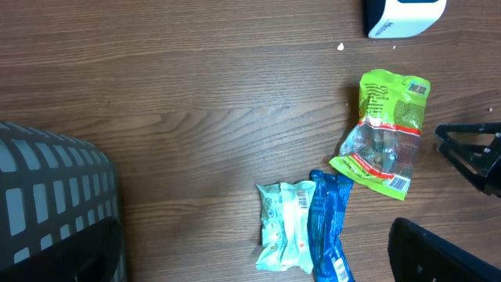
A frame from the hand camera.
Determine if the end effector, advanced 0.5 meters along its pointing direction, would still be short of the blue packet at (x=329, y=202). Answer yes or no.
No.

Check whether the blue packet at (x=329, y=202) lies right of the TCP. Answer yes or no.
Yes.

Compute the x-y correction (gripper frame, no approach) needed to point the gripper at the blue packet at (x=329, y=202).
0.110 meters to the right, 0.161 meters down.

